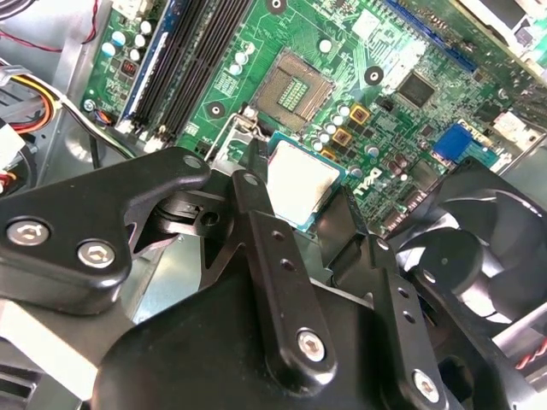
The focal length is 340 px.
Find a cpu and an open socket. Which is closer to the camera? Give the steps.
Cpu: pixel (301, 179), depth ≈ 15.0 cm
Open socket: pixel (295, 85), depth ≈ 22.0 cm
Comparison: 15.0 < 22.0
Answer: cpu
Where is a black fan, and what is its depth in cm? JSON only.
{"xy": [479, 257], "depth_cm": 15.5}
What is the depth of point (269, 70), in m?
0.215
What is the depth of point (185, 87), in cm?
21.7
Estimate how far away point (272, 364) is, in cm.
6.0
